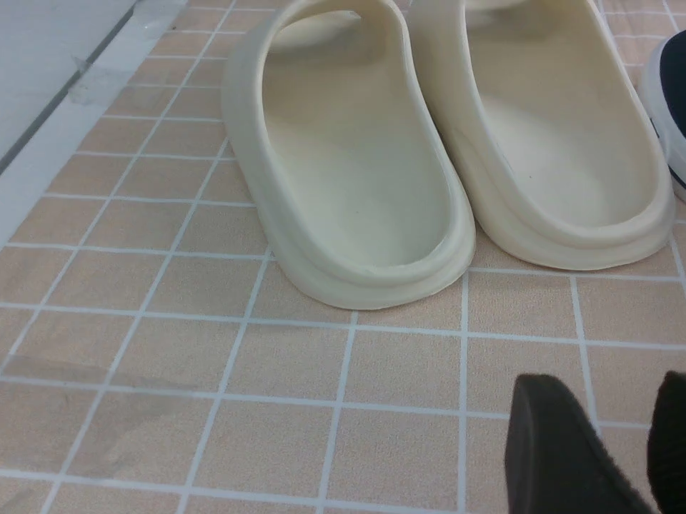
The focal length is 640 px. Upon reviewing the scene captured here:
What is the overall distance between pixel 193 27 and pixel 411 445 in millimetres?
392

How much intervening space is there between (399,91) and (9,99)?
309 mm

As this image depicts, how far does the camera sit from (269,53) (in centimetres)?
34.3

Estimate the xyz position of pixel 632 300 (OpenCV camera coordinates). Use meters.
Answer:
(0.126, 0.019, 0.279)

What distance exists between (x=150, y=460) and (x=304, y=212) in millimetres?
117

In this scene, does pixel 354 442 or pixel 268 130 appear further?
pixel 268 130

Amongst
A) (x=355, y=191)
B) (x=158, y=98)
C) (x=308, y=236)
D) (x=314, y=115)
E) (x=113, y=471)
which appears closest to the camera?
(x=113, y=471)

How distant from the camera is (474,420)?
0.794ft

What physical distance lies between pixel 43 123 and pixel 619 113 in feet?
1.155

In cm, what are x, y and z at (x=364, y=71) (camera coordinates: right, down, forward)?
(1.2, -10.2, 35.4)

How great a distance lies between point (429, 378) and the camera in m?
0.257

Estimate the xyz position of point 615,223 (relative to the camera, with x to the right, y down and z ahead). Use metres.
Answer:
(0.121, -0.015, 0.284)

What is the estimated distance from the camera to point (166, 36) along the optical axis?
49.9 cm

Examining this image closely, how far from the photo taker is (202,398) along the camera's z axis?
259mm

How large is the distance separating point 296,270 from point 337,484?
0.316ft

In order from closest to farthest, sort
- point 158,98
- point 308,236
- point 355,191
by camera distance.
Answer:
point 308,236
point 355,191
point 158,98

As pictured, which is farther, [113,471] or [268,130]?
[268,130]

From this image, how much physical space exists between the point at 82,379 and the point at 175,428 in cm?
5.0

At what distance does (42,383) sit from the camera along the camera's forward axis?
0.885ft

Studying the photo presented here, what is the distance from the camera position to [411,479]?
228 mm

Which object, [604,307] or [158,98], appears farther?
[158,98]

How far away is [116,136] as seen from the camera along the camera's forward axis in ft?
1.318

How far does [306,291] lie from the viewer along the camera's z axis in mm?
286
